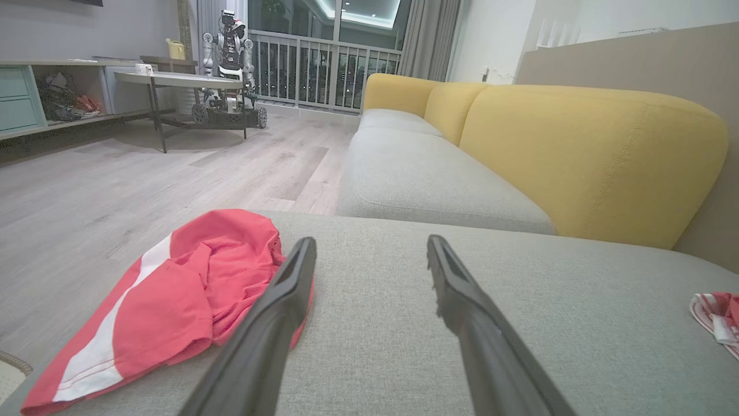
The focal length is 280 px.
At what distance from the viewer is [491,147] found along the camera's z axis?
1261 millimetres

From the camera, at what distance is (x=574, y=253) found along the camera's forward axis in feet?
1.55

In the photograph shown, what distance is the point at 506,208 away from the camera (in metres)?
0.73

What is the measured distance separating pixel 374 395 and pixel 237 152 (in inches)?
86.44

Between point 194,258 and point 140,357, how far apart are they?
0.10m

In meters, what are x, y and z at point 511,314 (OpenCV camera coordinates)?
(0.158, 0.106, 0.312)

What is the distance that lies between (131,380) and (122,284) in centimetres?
13.6

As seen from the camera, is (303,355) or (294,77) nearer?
(303,355)

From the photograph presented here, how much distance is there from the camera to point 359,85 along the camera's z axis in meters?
3.81

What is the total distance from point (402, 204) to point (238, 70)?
2.67 metres

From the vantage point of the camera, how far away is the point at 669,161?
2.013 feet

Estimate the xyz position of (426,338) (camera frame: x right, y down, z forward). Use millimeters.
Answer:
(55, 115, 274)

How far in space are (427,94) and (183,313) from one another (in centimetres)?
292.6

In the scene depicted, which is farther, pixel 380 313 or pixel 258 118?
pixel 258 118

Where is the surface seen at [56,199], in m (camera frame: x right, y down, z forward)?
(-1.355, -0.091, 1.145)

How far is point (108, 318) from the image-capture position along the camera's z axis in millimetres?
235

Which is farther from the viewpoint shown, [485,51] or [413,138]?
[485,51]

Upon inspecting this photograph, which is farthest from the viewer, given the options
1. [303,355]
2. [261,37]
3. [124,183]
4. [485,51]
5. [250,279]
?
[261,37]

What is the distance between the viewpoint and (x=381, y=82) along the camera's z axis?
2.81m

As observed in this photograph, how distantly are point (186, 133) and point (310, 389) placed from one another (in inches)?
108.09

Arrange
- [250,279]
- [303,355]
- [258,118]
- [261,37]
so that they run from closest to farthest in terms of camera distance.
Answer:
[303,355] < [250,279] < [258,118] < [261,37]

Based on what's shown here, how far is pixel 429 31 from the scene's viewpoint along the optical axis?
3335 mm

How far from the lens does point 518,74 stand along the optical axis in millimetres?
1740
